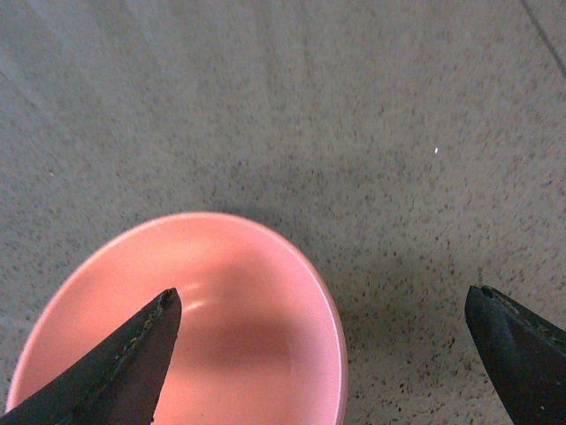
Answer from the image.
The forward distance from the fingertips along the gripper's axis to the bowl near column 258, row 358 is 4.5 cm.
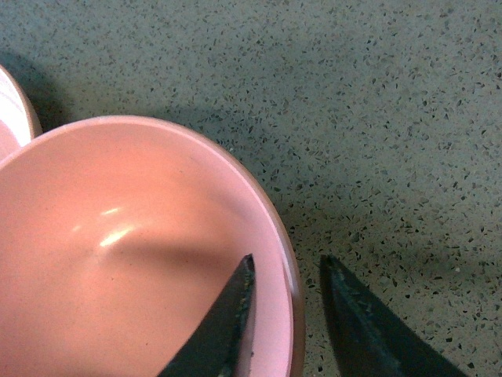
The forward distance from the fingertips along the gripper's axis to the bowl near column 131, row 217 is 4.5 cm.
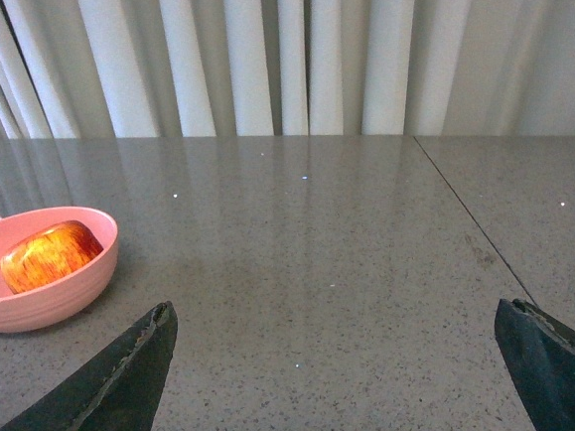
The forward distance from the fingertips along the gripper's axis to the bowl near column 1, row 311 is 11.0 cm.
